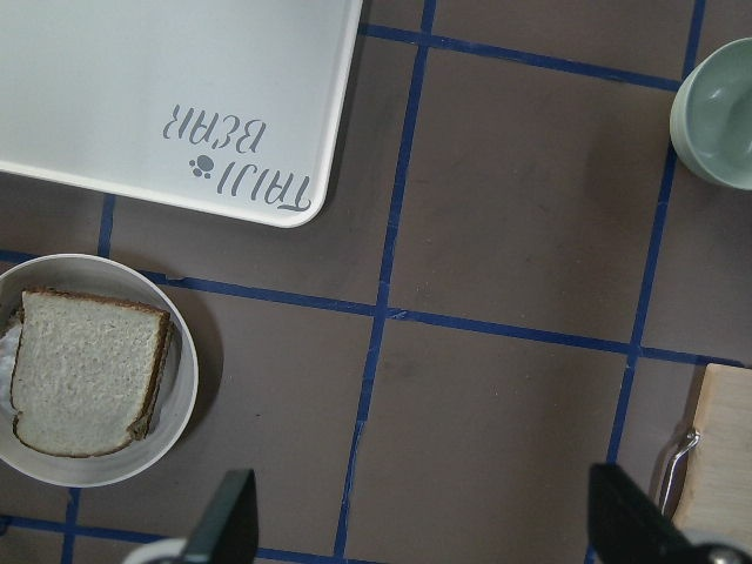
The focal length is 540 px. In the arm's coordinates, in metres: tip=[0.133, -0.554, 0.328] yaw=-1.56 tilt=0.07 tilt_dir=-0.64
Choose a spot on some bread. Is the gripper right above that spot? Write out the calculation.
Bread: at (89, 357)
Going straight down, the gripper lands at: (376, 334)
Gap right in the image ≈ -0.236 m
Gap up in the image ≈ -0.009 m
Image right, in the arm's axes = (cos(yaw), sin(yaw)) = (cos(-1.56), sin(-1.56)) = (0.011, -1.000)
Image up, in the arm's axes = (-sin(yaw), cos(yaw)) = (1.000, 0.011)
Move = gap right · image right + gap up · image up = -0.236 · (0.011, -1.000) + (-0.009) · (1.000, 0.011) = (-0.012, 0.236) m
New position = tip + move = (0.133, -0.554) + (-0.012, 0.236) = (0.121, -0.318) m
Distance to move = √((-0.012)² + 0.236²) = 0.236 m
Lined up (within 0.02 m)? 0.236 ≥ 0.02, so no
